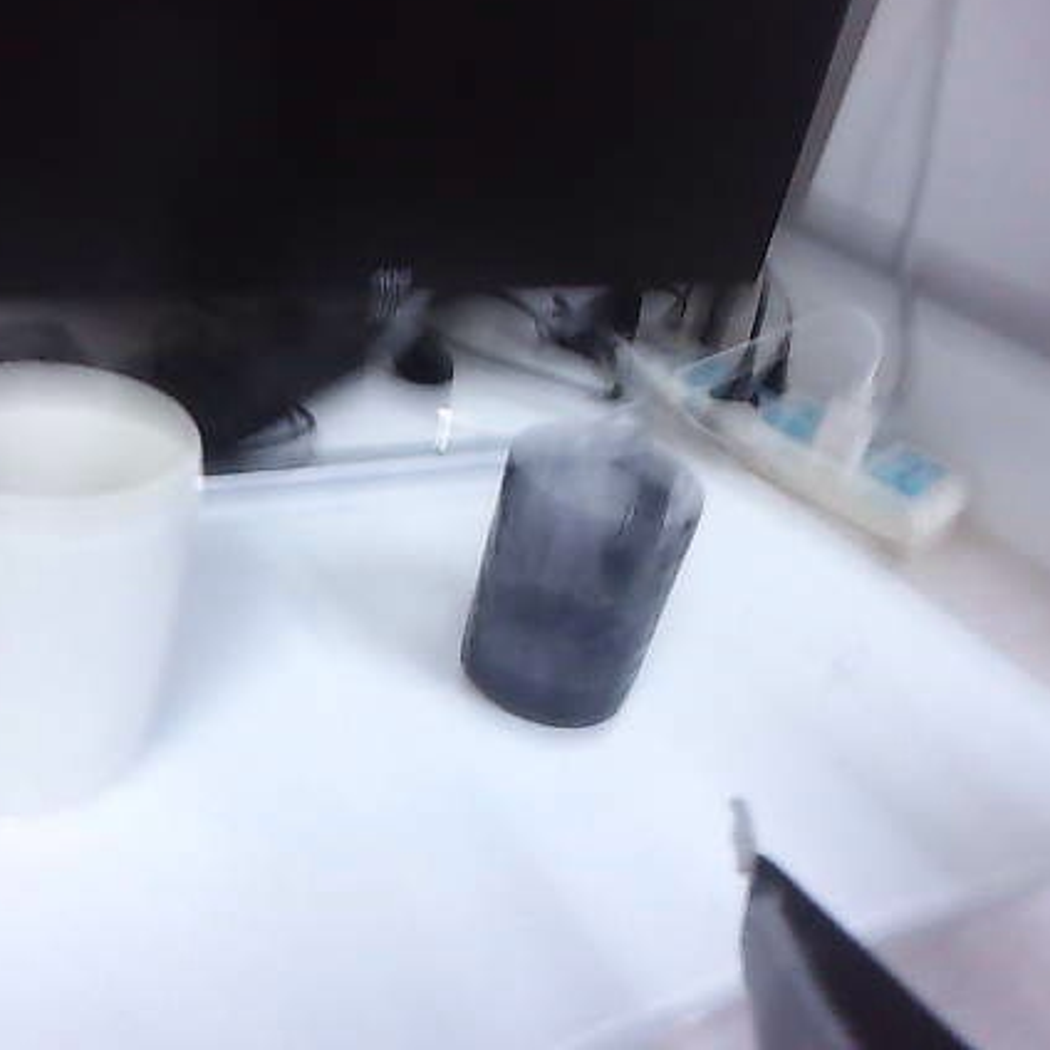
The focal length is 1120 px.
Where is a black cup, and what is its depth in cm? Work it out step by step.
Position in the image: (575, 518)
Endpoints: (488, 546), (666, 591)
Size in pixels = √((666 − 488)² + (591 − 546)²) = 184 px
Physical size ≈ 6.7 cm
Depth = focal length × physical size ÷ size in pixels = 1120 × 6.7 ÷ 184 = 40.8 cm
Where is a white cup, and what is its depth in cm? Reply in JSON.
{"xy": [35, 541], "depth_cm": 29.6}
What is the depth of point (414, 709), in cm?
43.2
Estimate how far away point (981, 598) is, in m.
0.721
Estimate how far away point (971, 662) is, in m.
0.540
